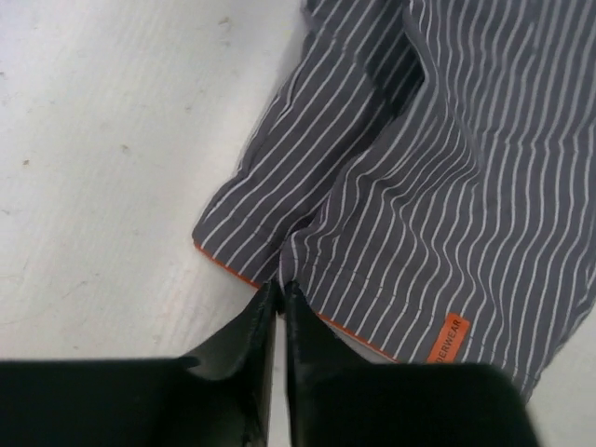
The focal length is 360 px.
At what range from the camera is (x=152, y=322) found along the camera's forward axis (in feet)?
0.557

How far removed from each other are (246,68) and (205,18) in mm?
29

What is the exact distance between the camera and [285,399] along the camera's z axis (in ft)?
0.148

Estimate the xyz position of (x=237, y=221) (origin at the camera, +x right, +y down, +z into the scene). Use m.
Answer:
(-0.030, -0.002, 0.167)

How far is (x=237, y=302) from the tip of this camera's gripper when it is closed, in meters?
0.035

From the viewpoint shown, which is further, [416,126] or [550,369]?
[550,369]

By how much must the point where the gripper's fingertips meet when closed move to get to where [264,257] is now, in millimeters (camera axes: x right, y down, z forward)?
(-10, -10, 19)

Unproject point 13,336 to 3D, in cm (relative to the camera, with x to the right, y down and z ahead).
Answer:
(-13.5, 5.1, 16.7)

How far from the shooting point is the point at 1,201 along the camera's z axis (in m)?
0.164

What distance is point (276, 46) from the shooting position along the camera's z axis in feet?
0.546

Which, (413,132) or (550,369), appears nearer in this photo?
(413,132)

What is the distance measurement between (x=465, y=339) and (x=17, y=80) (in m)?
0.236

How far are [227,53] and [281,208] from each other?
0.247 ft

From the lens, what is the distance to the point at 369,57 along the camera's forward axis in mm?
166

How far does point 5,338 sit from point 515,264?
242mm

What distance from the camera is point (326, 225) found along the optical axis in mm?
160

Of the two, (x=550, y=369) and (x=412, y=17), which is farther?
(x=550, y=369)

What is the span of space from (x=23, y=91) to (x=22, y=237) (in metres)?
0.066

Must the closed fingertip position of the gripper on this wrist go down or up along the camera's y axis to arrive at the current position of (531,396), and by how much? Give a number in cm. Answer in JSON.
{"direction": "down", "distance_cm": 5.9}

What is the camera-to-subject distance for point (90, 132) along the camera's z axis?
16.4cm

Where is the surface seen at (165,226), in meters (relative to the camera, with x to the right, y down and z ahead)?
(-0.064, 0.000, 0.168)

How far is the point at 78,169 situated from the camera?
165mm

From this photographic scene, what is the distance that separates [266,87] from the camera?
16.7cm

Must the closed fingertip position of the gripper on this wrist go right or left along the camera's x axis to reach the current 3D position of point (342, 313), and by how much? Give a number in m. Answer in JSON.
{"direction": "right", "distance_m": 0.025}

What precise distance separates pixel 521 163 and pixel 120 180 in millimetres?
188
